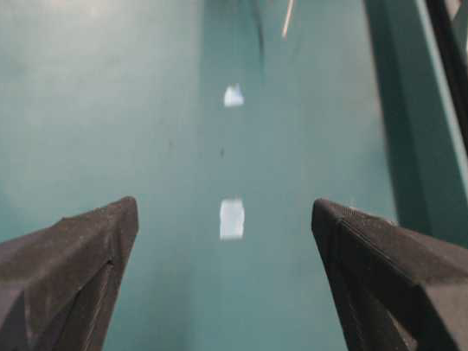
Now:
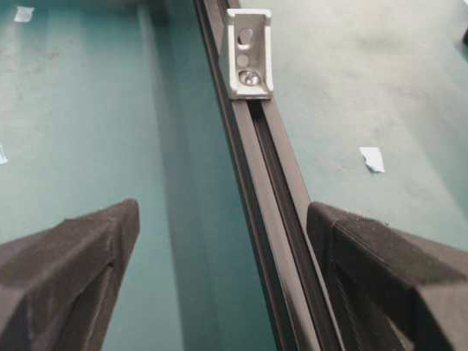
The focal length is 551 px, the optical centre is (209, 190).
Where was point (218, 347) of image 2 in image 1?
hidden
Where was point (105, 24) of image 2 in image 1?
out of view
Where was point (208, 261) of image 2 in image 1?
[427, 214]
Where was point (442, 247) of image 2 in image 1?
on the gripper
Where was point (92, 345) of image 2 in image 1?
on the gripper
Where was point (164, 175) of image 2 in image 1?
[384, 129]
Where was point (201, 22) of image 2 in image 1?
out of view
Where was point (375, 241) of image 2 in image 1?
on the gripper
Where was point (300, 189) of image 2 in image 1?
out of view
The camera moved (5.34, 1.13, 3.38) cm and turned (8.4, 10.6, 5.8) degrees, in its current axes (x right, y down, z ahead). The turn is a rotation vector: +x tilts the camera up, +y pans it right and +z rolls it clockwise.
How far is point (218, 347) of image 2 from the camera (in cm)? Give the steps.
Match in image 1: hidden, so can't triangulate
Depth by eye: about 19.3 cm
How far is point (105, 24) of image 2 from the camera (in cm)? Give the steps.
Match in image 1: out of view, so can't triangulate
Depth by eye: about 33.2 cm
